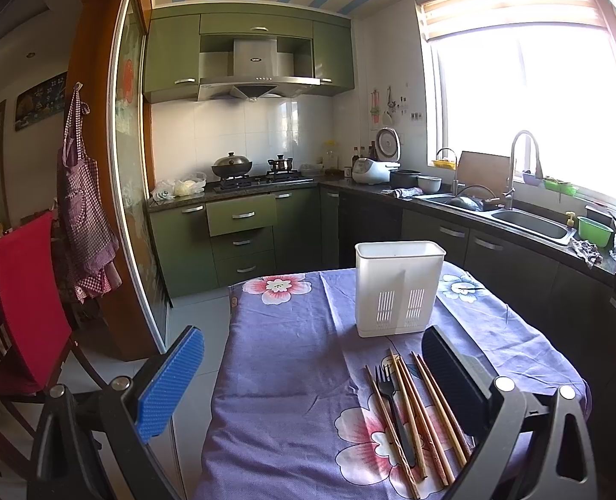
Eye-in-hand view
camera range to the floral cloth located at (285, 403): 1.0 feet.
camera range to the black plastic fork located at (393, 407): 1.0 feet.
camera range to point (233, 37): 5.0 feet.
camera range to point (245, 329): 1.6 feet.
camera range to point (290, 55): 6.7 feet.
